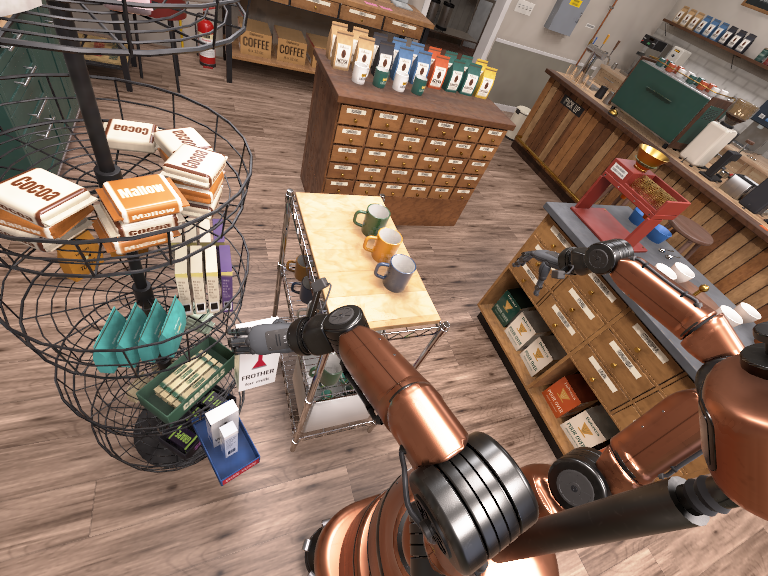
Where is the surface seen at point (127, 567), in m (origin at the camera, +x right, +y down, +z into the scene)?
(-0.845, 0.921, 1.191)

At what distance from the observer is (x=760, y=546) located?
6.349 feet

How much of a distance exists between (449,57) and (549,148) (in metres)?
2.332

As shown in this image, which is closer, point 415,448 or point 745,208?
point 415,448

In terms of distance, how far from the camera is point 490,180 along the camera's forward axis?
3.836 meters

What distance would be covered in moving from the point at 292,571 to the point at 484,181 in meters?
3.549

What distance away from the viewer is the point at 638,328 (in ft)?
4.794

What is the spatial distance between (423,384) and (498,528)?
0.144m

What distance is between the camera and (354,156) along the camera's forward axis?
7.288ft

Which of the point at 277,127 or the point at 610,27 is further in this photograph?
the point at 610,27

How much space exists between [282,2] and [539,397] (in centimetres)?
375.9

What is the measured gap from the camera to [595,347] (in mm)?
1634

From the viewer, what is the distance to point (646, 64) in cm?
321.7

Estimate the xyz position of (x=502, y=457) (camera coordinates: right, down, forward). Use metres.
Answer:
(0.109, 0.156, 0.332)

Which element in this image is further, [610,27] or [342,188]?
[610,27]

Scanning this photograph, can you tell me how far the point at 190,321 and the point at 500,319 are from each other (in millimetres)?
1762

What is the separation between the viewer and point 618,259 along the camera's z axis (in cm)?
72.1

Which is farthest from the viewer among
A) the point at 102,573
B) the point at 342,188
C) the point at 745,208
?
the point at 745,208

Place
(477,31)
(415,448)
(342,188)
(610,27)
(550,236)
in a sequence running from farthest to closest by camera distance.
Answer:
1. (477,31)
2. (610,27)
3. (342,188)
4. (550,236)
5. (415,448)

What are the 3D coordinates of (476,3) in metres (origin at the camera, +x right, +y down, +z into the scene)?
(1.793, -5.515, 7.007)

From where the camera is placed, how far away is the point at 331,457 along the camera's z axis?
1594mm

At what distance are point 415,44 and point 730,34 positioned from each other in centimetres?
482.9

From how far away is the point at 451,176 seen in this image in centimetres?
259.9
